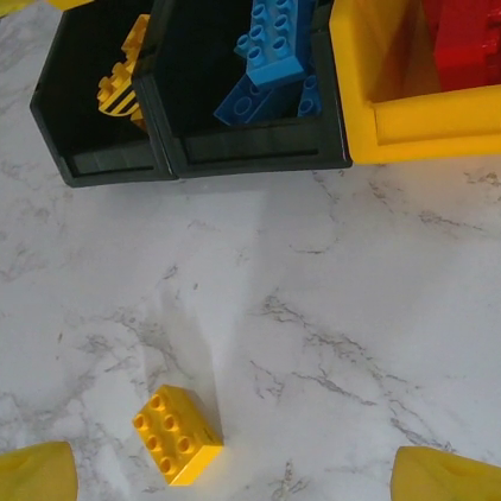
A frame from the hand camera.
Query: If the image is revealed gradually from the bottom up, which of the yellow lego located at 179,439 or the blue brick located at 274,48 appears last?
Result: The blue brick.
Query: If the blue brick located at 274,48 is dragged toward the yellow lego located at 179,439, which side of the blue brick located at 274,48 leads, left or right?
Result: Left.
